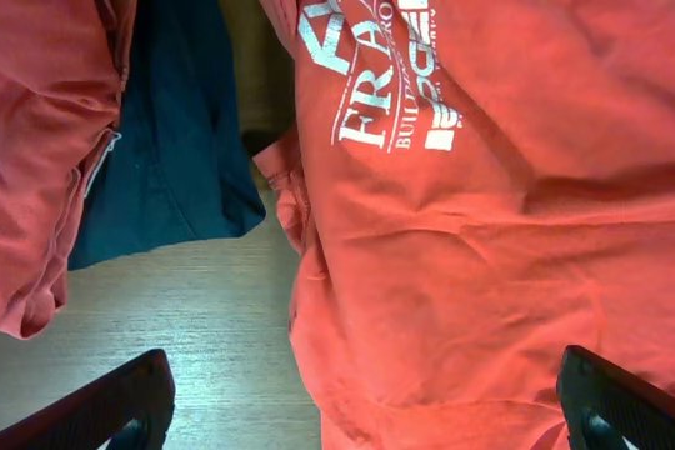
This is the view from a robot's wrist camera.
**Question:** From the tips of the fingers, how far is it to the black garment located at 174,194, in mm? Answer in JSON.
**Answer:** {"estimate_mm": 144}

**Question:** How far off is the orange garment located at 515,174 from the hand's fingertips, in mm? Answer in JSON.
**Answer:** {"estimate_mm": 167}

